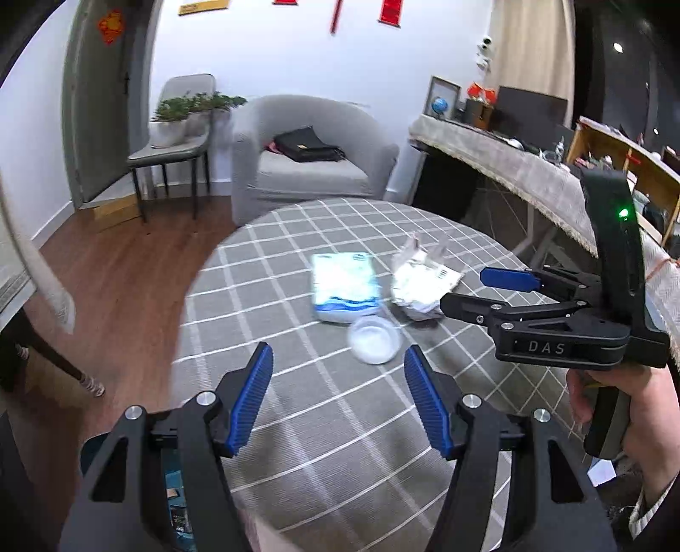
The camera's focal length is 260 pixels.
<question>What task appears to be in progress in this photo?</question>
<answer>Someone appears to be using hand-held grippers to handle small items on a table.</answer>
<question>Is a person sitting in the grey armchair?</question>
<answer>No, the armchair has only dark items resting on its seat.</answer>
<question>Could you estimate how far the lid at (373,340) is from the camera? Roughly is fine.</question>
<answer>201 mm.</answer>
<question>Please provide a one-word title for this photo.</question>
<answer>Grippers</answer>
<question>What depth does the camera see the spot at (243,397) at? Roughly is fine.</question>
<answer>79 mm.</answer>
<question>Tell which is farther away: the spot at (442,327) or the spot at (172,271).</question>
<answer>The spot at (172,271).</answer>
